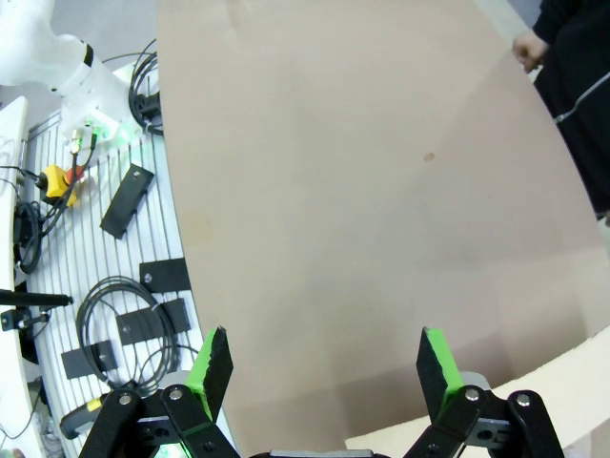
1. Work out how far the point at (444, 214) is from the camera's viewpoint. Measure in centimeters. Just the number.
42.3
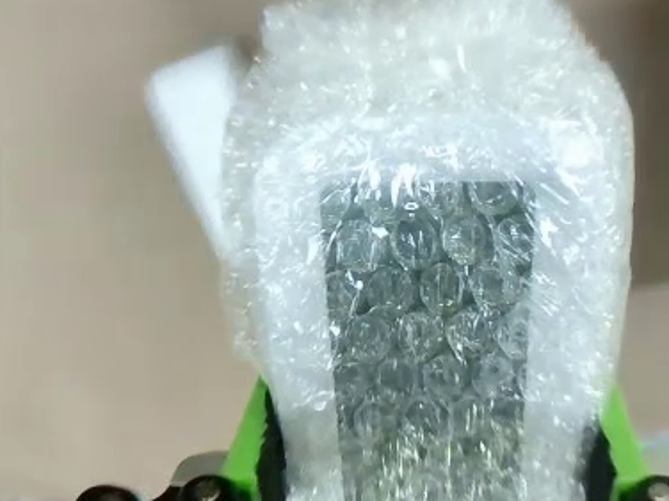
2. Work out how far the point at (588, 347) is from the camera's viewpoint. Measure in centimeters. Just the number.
11.0
